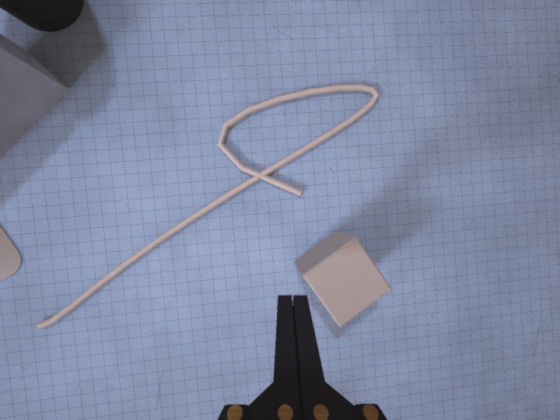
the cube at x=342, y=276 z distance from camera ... 15.5 cm
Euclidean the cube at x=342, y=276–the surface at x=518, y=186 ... 16.9 cm
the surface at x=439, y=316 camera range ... 20.2 cm
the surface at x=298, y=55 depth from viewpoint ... 18.9 cm
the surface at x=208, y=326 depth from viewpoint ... 18.8 cm
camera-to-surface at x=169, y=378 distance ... 18.6 cm
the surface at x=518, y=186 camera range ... 20.5 cm
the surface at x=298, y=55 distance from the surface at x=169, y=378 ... 24.9 cm
